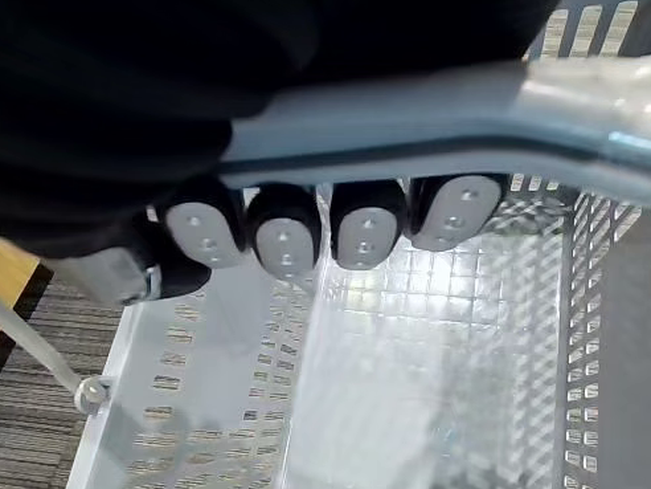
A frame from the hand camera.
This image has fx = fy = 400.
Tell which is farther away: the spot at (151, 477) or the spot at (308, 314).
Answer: Between the spot at (151, 477) and the spot at (308, 314), the greater distance from the camera belongs to the spot at (308, 314).
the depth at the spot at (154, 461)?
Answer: Relative to the camera, the spot at (154, 461) sits at a depth of 19.3 cm.
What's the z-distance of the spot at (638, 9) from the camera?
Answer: From the lens, the spot at (638, 9) is about 19.2 cm away.
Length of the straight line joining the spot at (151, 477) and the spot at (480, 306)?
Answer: A straight line from the spot at (151, 477) to the spot at (480, 306) would be 26.0 cm long.
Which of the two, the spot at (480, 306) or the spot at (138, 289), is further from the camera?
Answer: Between the spot at (480, 306) and the spot at (138, 289), the object deeper in the scene is the spot at (480, 306).
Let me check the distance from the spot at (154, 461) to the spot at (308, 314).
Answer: The straight-line distance between the spot at (154, 461) and the spot at (308, 314) is 18.1 cm.
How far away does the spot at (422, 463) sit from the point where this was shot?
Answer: The distance between the lens and the spot at (422, 463) is 29.3 cm.
